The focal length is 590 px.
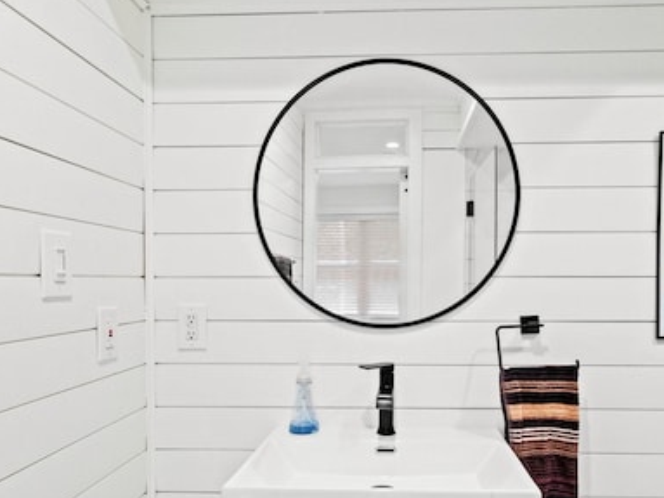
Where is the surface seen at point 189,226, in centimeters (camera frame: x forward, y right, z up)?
(173, -40, 6)

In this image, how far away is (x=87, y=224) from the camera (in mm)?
1410

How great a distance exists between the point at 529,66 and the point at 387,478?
46.6 inches

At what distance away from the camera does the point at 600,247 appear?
1592 millimetres

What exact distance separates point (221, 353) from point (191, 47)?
2.84 feet

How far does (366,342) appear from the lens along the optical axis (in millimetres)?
1652

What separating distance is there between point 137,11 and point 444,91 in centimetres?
87

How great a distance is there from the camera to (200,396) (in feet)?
5.56

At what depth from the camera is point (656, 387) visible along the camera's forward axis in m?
1.55

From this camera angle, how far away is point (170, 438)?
1694 mm

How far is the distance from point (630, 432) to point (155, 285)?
55.1 inches

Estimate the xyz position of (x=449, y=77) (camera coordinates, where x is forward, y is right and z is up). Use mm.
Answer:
(1660, 331, 475)

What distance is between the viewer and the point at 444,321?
1631mm

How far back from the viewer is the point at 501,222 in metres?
1.62

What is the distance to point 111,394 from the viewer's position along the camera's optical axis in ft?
4.91

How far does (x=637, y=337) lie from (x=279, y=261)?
40.2 inches

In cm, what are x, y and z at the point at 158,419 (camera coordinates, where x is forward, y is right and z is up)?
(170, -49, -49)

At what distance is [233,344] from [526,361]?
83 centimetres
